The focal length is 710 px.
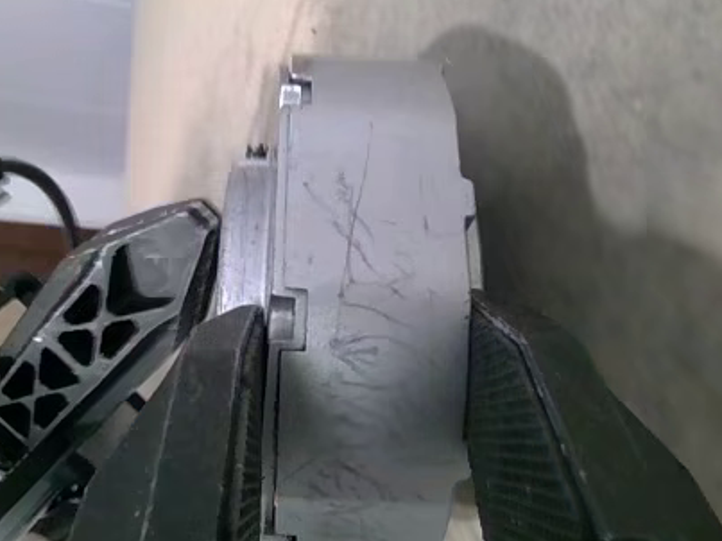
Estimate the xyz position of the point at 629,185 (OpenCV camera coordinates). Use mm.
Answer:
(38, -12, 104)

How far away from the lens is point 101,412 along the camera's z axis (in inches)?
6.17

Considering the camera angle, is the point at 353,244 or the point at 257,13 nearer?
the point at 353,244

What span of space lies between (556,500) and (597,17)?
3.00 inches

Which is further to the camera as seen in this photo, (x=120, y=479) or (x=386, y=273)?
(x=386, y=273)

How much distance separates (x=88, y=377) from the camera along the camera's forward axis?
0.148 m

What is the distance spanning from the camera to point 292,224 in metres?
0.095

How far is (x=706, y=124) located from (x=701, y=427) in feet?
0.125

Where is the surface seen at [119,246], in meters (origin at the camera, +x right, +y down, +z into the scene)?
(-0.048, -0.005, 0.138)

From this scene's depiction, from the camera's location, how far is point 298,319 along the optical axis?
9.0 centimetres

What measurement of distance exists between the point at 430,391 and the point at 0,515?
11.2 cm

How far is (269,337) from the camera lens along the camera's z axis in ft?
0.291

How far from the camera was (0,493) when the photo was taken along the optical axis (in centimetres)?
15.0

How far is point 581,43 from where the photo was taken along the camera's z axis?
0.114m

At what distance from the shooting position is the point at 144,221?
0.140 m

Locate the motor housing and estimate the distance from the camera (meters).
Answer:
(368, 314), 0.091 meters

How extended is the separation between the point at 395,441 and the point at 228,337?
0.027m

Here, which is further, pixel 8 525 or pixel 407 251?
pixel 8 525
